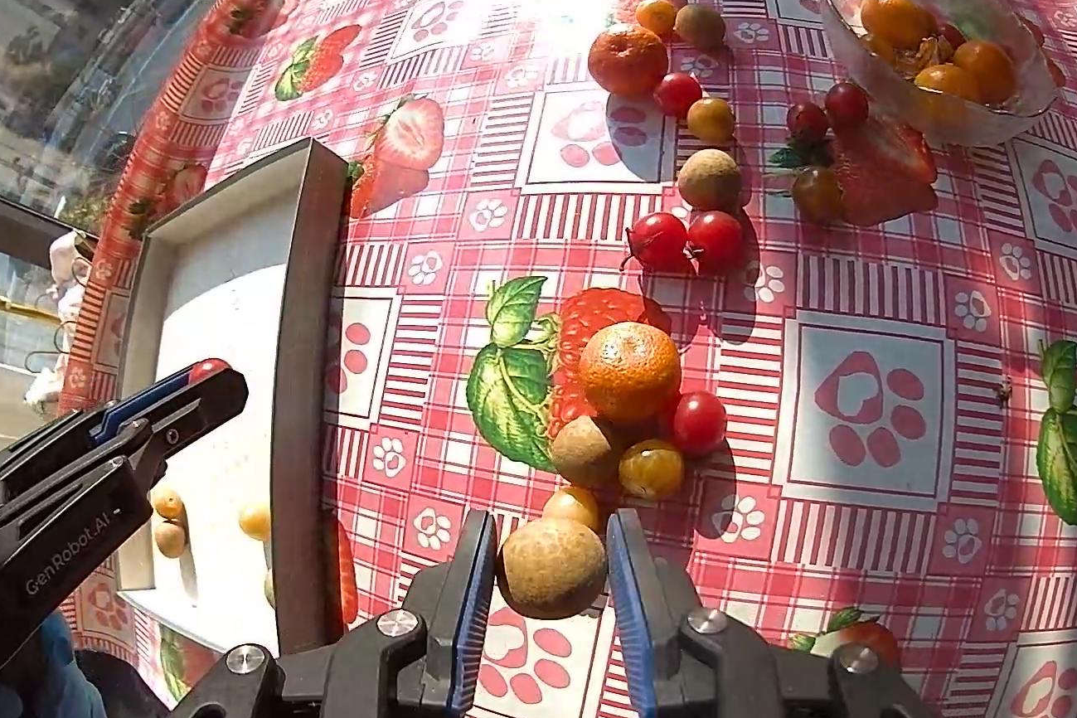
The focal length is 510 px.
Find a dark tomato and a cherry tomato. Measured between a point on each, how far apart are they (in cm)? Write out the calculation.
Dark tomato: pixel (844, 103), depth ≈ 17.1 cm
Cherry tomato: pixel (701, 417), depth ≈ 17.1 cm
Difference in the image plane ≈ 15.9 cm
Depth difference = 17.1 - 17.1 = 0.0 cm
Straight-line distance = √(difference in the image plane² + depth difference²) = √(15.9² + 0.0²) = 15.9 cm
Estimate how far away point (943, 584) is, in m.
0.146
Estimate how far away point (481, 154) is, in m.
0.244
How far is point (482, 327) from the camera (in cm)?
22.6
